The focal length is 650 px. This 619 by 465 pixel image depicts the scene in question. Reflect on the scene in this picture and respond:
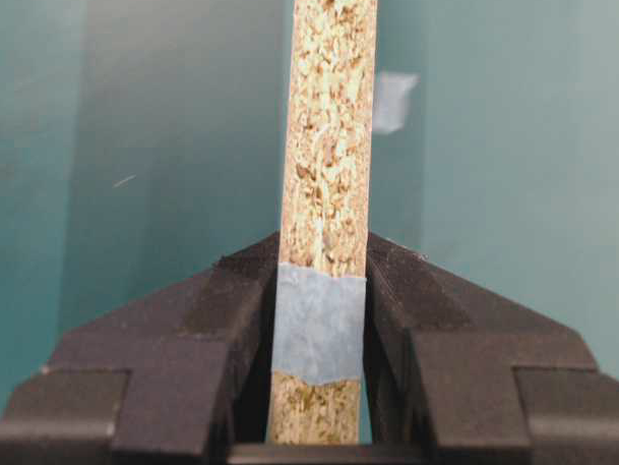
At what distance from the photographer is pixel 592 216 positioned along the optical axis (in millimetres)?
228

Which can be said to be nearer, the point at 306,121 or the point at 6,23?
the point at 306,121

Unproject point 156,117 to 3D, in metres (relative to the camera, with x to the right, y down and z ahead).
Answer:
(-0.053, -0.040, 0.223)

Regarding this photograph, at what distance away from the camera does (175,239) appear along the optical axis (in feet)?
0.71

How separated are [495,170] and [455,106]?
0.087 feet

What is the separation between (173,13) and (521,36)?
12.6 cm

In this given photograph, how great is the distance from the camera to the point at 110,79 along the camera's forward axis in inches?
8.81

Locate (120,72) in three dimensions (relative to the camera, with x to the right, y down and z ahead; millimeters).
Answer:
(-66, -56, 224)

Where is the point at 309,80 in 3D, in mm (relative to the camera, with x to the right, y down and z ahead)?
(0, -29, 122)

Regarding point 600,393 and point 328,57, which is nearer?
point 600,393

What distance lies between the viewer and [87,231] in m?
0.22

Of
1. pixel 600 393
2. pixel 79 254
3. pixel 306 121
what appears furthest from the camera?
pixel 79 254

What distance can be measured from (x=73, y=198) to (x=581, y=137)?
179 mm

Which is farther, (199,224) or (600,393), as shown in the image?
(199,224)

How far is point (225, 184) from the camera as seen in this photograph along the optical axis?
0.726ft

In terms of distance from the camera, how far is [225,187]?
0.726ft

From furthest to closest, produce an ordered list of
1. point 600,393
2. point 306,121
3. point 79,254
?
1. point 79,254
2. point 306,121
3. point 600,393

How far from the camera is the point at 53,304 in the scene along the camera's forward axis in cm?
21.3

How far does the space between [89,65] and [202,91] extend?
4.1 cm

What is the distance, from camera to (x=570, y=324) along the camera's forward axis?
0.729 feet

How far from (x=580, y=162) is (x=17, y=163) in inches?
7.71

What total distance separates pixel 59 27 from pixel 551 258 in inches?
7.48

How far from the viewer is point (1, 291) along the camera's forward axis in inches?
8.37
